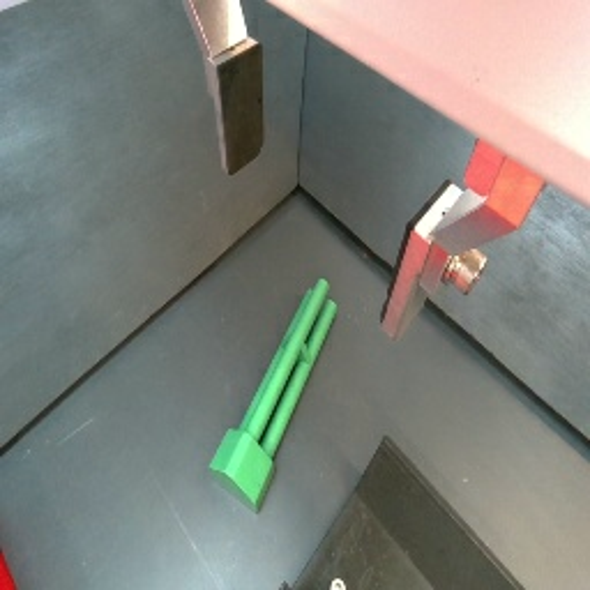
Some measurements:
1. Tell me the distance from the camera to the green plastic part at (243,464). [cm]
About 24.3 centimetres.
